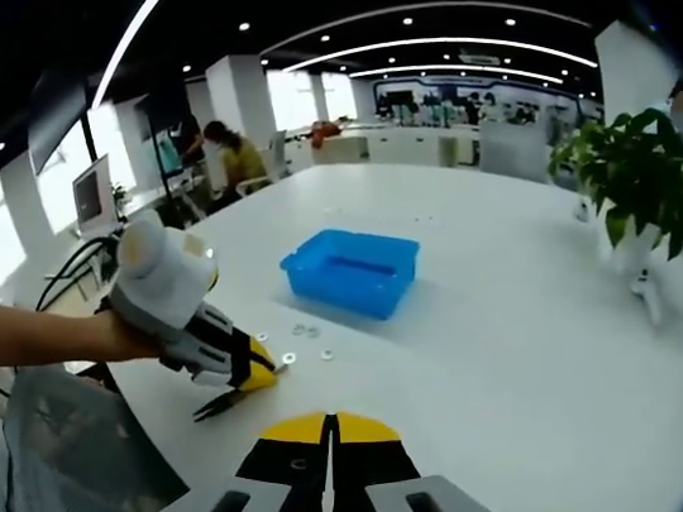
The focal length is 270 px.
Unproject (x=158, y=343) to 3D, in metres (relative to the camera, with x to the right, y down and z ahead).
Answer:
(-0.143, 0.065, 0.165)

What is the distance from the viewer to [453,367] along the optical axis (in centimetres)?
24.6

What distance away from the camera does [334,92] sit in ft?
18.716

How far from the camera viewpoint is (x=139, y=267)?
0.128 metres

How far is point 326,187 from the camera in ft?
2.915

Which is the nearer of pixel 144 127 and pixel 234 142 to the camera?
pixel 144 127

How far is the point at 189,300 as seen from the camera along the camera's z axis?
15.7cm

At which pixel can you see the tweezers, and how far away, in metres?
[221,402], 0.235 metres

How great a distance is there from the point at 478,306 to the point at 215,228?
2.287ft

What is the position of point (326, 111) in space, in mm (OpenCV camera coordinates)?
(-306, -3477, 5750)

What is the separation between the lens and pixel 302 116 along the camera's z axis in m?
5.548

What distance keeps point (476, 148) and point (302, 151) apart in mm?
3016

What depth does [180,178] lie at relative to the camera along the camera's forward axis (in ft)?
6.883

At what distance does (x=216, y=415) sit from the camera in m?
0.221

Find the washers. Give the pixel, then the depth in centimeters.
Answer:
(296,329), 32.7 centimeters

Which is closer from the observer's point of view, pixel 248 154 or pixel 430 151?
pixel 248 154

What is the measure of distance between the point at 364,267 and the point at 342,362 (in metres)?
0.183

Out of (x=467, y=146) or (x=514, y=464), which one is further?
(x=467, y=146)

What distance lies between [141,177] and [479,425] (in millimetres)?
4787
